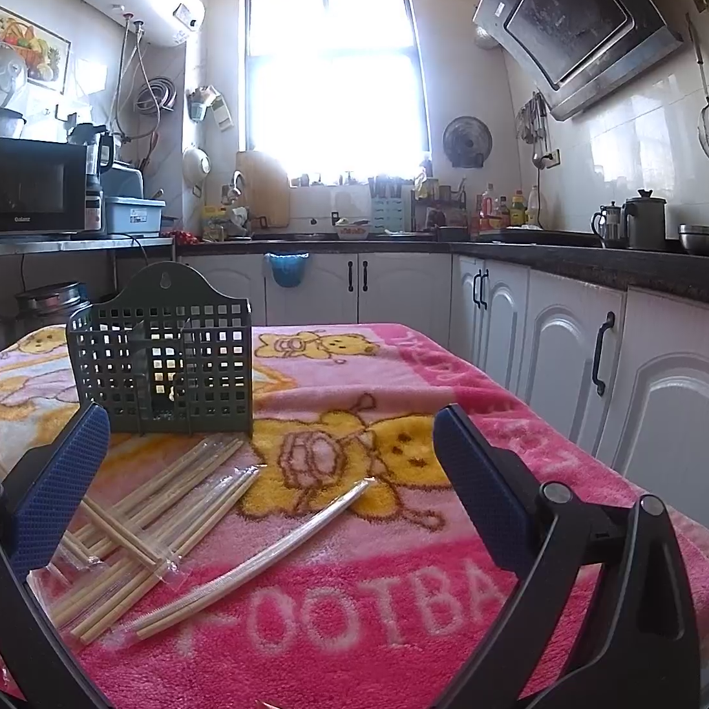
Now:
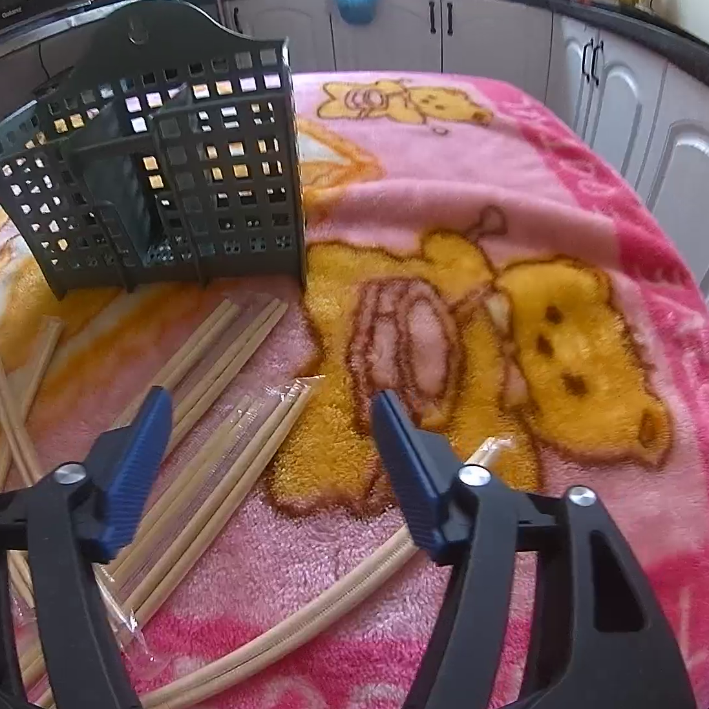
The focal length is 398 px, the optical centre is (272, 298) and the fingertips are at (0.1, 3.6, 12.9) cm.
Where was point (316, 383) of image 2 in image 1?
[262, 469]
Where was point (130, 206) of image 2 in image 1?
[147, 384]
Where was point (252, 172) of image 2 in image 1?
[227, 368]
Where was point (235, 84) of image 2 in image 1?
[215, 324]
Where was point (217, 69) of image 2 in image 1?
[206, 312]
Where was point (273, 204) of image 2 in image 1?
[237, 386]
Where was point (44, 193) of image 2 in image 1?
[102, 360]
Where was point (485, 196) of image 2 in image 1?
[362, 389]
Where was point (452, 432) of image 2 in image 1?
[340, 486]
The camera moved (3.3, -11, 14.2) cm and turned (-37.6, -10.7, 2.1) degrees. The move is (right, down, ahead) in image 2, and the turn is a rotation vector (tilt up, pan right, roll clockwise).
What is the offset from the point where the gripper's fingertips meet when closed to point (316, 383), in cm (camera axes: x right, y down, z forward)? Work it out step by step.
Same point in image 1: (262, 469)
Lens distortion: too large to triangulate
Depth ~ 17.6 cm
Right of the camera ~ 2.0 cm
Down from the camera ~ 3.9 cm
Offset = (right, down, depth) - fingertips = (2.0, 3.9, 17.6) - (0.1, 3.6, 12.9) = (1.9, 0.3, 4.7) cm
Between the fingers? no
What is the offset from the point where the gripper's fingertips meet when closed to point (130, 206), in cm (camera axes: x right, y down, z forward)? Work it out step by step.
Same point in image 1: (147, 384)
Lens distortion: too large to triangulate
Depth ~ 22.9 cm
Right of the camera ~ -8.7 cm
Down from the camera ~ -5.6 cm
Offset = (right, down, depth) - fingertips = (-8.7, -5.6, 22.9) - (0.1, 3.6, 12.9) = (-8.8, -9.2, 10.0) cm
Between the fingers? no
